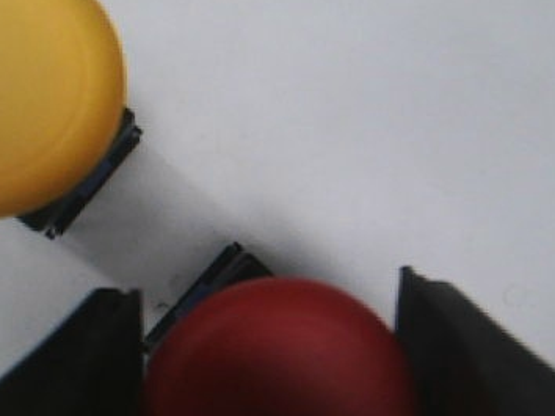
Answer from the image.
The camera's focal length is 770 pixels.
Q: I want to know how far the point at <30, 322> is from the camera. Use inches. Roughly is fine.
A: 7
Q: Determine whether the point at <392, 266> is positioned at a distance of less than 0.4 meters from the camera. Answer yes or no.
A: Yes
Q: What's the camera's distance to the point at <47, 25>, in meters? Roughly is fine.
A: 0.10
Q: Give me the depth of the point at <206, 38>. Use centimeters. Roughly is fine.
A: 18
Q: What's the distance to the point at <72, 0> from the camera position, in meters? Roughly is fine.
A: 0.10
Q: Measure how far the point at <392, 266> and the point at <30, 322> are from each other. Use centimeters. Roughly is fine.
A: 9
